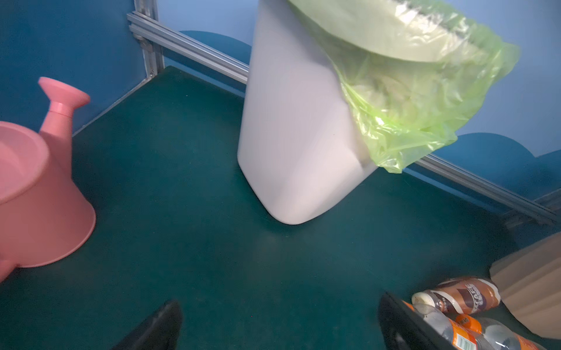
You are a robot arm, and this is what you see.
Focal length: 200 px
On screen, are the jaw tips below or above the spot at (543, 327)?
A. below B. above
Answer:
B
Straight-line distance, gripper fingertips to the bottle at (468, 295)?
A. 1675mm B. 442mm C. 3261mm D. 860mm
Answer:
B
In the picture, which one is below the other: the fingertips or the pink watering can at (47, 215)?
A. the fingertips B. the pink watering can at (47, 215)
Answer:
A
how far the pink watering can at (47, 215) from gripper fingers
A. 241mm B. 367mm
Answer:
A
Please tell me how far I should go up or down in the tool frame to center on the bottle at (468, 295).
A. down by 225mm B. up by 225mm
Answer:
A
